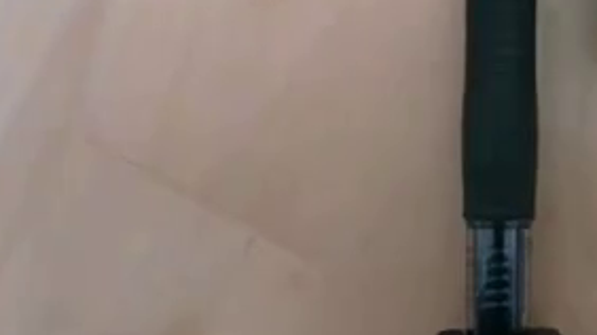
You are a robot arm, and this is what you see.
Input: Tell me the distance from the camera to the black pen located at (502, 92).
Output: 0.086 metres
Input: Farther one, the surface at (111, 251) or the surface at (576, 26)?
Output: the surface at (111, 251)
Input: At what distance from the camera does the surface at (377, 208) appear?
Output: 0.101 metres
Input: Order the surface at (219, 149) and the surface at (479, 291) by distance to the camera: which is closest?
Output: the surface at (479, 291)
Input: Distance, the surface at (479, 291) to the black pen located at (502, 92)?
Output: 0.027 metres
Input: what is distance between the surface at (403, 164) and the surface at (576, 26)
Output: 0.031 metres
